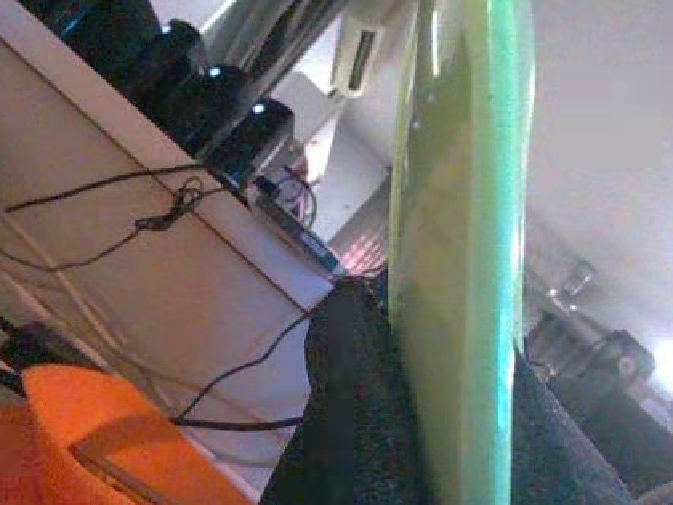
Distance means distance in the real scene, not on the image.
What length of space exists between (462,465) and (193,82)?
2.247 feet

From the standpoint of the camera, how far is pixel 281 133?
2.259 feet

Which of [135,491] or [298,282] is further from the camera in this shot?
[298,282]

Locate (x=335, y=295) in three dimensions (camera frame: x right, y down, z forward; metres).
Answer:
(0.000, 0.006, 0.091)

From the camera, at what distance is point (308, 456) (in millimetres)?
62

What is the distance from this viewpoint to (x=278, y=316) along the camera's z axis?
60.6 cm

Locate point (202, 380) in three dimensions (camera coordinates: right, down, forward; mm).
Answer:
(-124, 121, 596)

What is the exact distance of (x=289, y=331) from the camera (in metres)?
0.604

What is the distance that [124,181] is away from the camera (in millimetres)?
607

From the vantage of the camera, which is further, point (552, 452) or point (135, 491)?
point (135, 491)

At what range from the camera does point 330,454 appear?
0.060 meters

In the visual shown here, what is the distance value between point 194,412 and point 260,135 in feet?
0.926

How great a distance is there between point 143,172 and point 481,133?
57.5cm

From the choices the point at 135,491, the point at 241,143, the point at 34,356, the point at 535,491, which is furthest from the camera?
the point at 241,143

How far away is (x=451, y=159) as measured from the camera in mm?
66

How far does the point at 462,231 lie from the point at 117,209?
0.586m

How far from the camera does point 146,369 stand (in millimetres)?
592

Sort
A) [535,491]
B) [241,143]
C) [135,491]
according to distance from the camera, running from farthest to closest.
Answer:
[241,143] → [135,491] → [535,491]

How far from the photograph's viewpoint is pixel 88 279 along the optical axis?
600mm

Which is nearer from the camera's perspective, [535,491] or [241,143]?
[535,491]

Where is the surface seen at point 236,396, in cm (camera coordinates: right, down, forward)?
(-9.4, 13.6, 59.8)

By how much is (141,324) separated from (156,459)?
0.498ft

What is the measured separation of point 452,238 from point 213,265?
558mm
